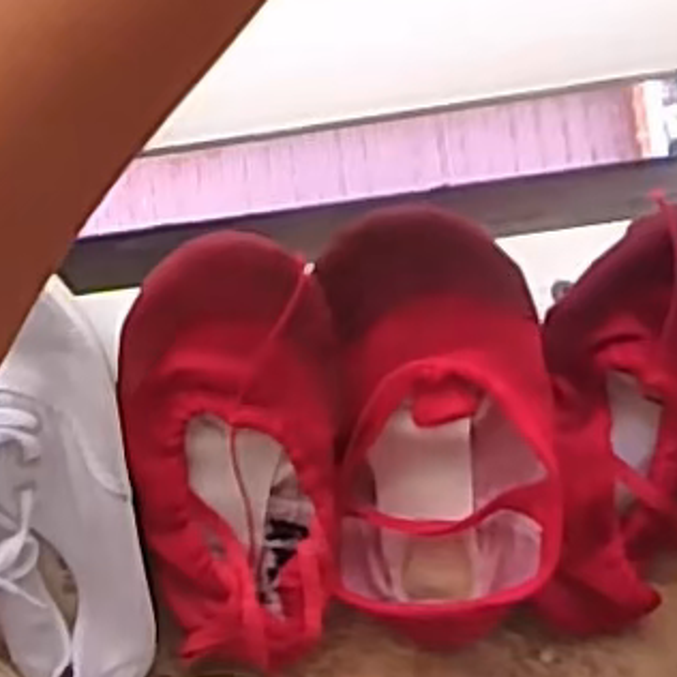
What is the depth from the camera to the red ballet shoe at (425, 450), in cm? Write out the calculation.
Edge pixels: (428, 208), (456, 640)
Real size parallel to the image plane ≈ 16.1 cm
Size in the image = √((456 − 428)² + (640 − 208)²) = 433 px
Focal length ≈ 1200 px
Depth = focal length × real size ÷ size in the image = 1200 × 16.1 ÷ 433 = 44.6 cm
